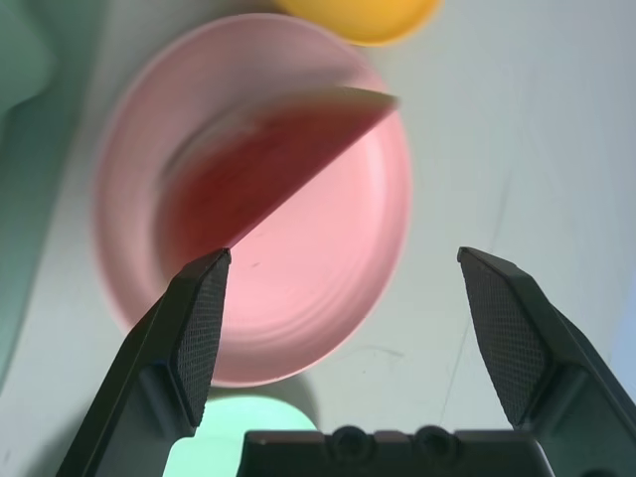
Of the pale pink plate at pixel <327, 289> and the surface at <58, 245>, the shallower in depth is the surface at <58, 245>.
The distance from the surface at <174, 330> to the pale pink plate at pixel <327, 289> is 17.1 cm.
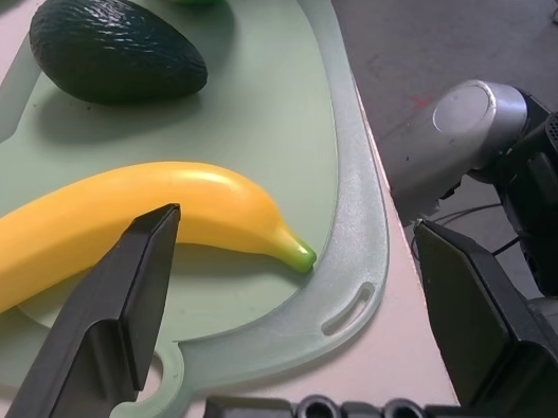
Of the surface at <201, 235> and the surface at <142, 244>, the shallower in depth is the surface at <142, 244>.
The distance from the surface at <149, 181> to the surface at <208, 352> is 7.3 cm.
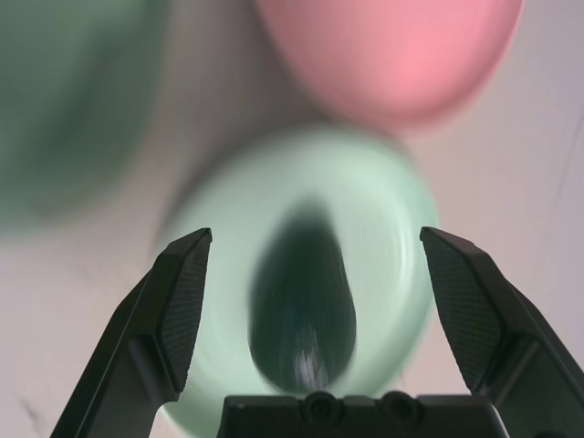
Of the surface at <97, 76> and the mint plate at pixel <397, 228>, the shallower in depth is the surface at <97, 76>.
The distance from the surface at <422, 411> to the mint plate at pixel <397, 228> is 17.7 cm.
